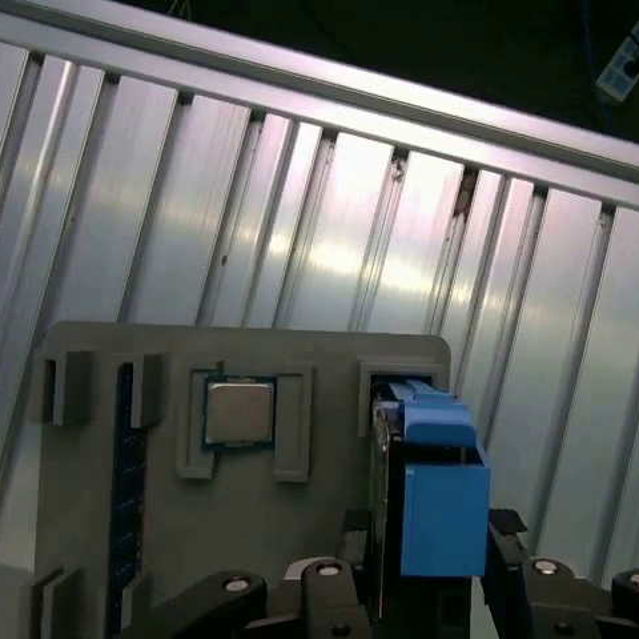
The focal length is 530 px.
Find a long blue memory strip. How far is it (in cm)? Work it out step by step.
Position in the image: (127, 494)
Edge pixels: (124, 588), (133, 366)
Size in pixels = sqrt((133 - 124)**2 + (588 - 366)**2) = 222 px
Physical size ~ 10.7 cm
Distance = focal length * physical size / size in pixels = 530 * 10.7 / 222 = 25.5 cm
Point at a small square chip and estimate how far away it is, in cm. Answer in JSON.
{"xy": [237, 412], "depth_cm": 26.1}
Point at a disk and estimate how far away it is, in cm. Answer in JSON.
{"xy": [442, 499], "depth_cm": 12.7}
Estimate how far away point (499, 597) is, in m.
0.12
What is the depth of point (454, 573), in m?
0.12
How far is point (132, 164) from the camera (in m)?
0.28
